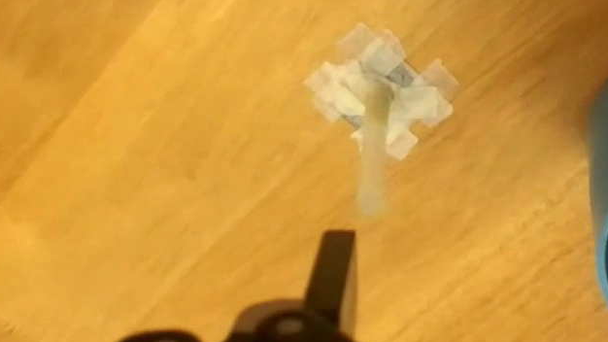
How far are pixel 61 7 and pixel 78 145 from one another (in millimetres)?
56

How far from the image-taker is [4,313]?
1.160 feet

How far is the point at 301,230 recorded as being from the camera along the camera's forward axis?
301mm

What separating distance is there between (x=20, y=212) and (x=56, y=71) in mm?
71

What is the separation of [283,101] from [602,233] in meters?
0.135

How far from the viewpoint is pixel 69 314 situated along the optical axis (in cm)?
34.7

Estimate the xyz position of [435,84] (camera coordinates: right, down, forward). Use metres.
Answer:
(0.049, -0.032, 0.259)

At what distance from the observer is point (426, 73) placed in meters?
0.258

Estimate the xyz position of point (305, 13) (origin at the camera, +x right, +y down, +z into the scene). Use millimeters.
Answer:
(1, -56, 257)

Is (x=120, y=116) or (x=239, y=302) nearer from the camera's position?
(x=120, y=116)

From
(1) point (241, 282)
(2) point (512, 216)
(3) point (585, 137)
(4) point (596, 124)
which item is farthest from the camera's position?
(1) point (241, 282)

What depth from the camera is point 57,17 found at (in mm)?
276

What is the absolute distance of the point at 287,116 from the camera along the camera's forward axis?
0.277m

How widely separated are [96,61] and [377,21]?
10.7 centimetres

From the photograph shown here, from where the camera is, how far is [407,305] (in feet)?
1.015

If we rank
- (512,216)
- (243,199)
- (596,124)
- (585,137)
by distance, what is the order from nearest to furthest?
(596,124), (585,137), (512,216), (243,199)

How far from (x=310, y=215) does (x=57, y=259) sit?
11.7cm

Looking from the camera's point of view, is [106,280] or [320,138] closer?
[320,138]

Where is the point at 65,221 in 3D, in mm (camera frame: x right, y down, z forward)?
(-99, 21, 321)

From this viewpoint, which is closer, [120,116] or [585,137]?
[585,137]

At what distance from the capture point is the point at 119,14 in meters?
0.271

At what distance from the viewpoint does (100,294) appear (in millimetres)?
338

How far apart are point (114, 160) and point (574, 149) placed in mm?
183
